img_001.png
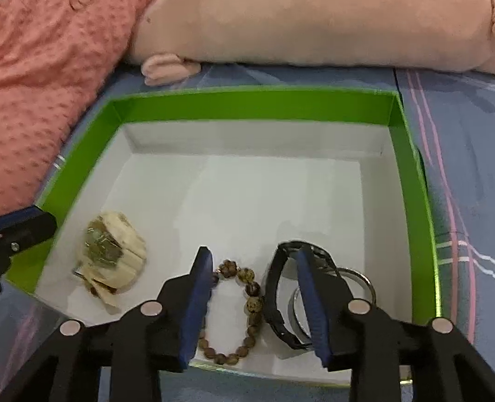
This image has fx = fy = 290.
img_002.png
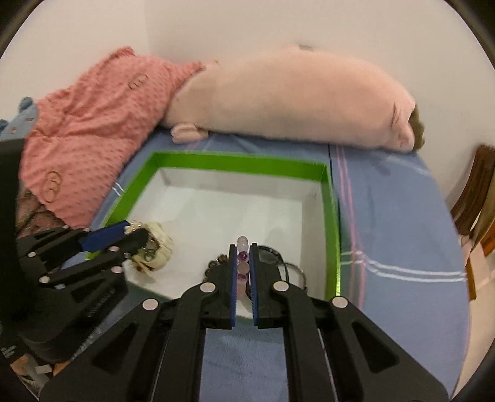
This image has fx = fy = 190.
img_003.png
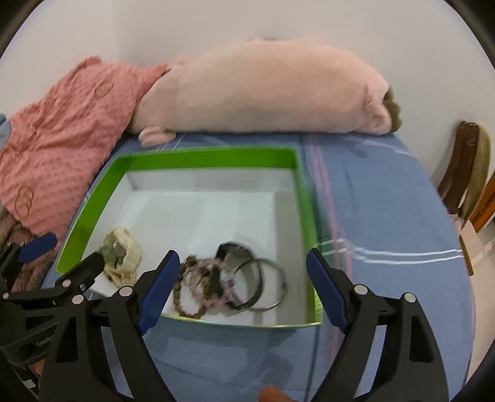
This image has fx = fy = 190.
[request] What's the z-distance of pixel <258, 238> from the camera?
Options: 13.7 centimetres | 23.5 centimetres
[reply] 23.5 centimetres
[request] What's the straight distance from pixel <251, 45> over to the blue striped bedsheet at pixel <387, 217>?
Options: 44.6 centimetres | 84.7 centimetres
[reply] 44.6 centimetres
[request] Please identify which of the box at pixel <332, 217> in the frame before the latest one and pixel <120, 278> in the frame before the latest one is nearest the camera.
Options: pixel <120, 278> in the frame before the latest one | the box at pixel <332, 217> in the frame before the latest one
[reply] pixel <120, 278> in the frame before the latest one
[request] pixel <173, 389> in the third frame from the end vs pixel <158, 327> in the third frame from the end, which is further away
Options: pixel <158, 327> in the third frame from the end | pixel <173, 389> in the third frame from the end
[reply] pixel <173, 389> in the third frame from the end
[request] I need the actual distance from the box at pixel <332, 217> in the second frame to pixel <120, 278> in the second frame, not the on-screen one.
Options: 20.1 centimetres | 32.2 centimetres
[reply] 20.1 centimetres
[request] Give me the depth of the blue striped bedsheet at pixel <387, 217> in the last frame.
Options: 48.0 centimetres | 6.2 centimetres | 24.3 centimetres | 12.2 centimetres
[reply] 24.3 centimetres
